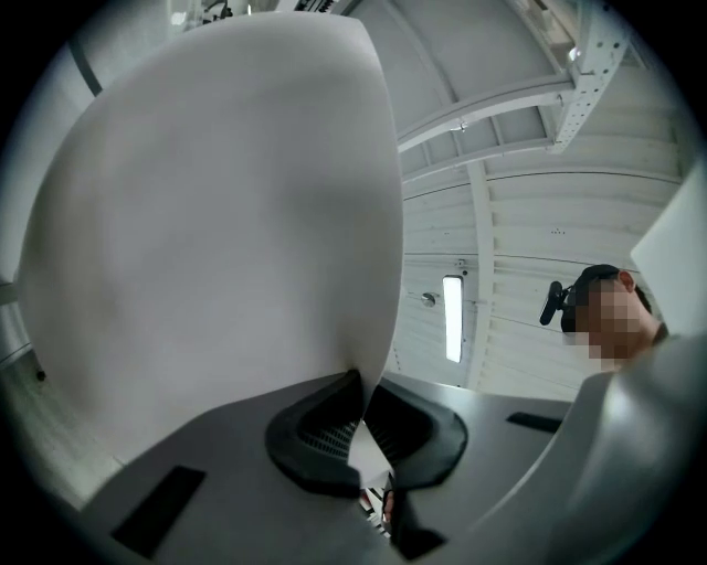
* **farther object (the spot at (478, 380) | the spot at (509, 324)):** the spot at (478, 380)
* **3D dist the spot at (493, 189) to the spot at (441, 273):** 3.8 ft
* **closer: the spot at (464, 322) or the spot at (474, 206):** the spot at (474, 206)
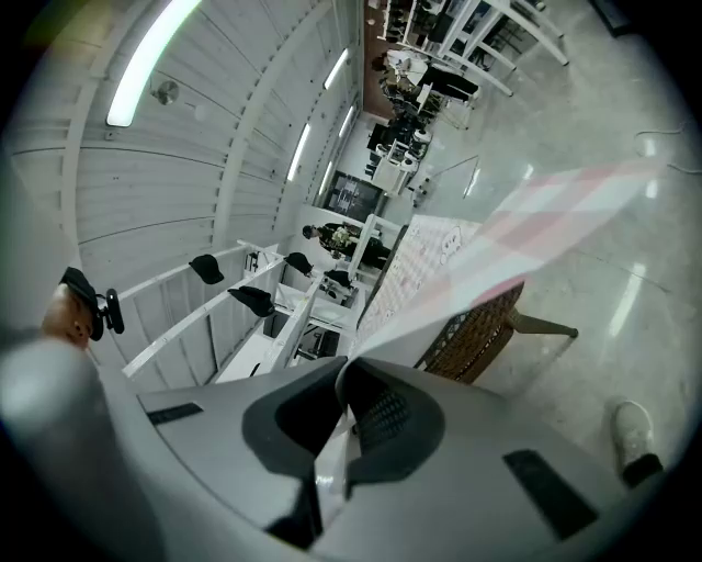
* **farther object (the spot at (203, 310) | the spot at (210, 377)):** the spot at (210, 377)
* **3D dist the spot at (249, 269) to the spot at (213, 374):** 2.9 ft
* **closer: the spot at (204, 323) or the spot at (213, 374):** the spot at (204, 323)
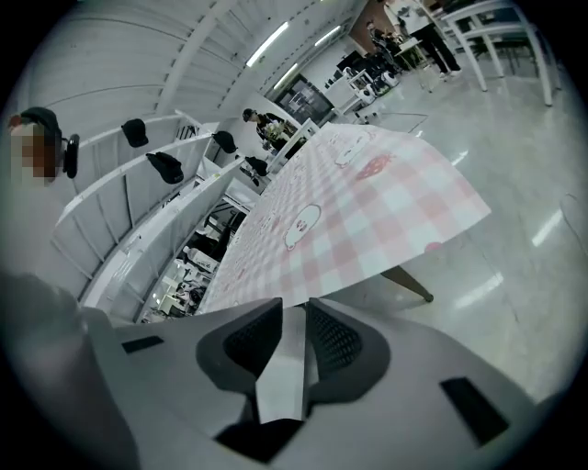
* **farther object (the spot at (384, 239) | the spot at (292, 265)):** the spot at (292, 265)
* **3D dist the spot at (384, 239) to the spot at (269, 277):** 0.5 ft
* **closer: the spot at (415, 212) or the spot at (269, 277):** the spot at (415, 212)
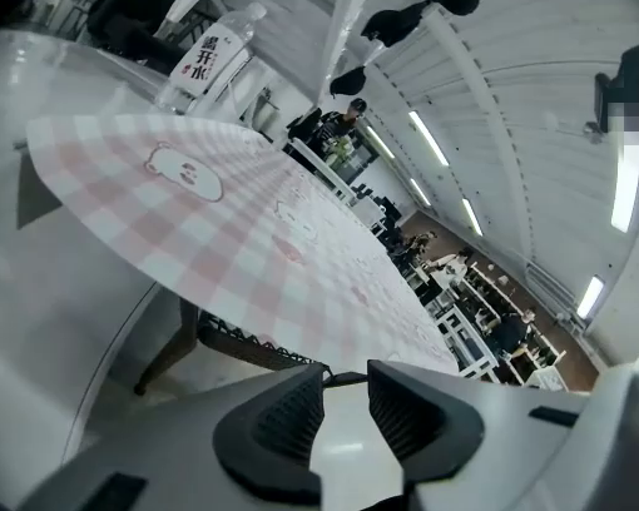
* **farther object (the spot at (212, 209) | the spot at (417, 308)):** the spot at (417, 308)
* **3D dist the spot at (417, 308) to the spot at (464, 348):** 6.1 ft
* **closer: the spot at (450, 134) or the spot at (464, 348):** the spot at (464, 348)
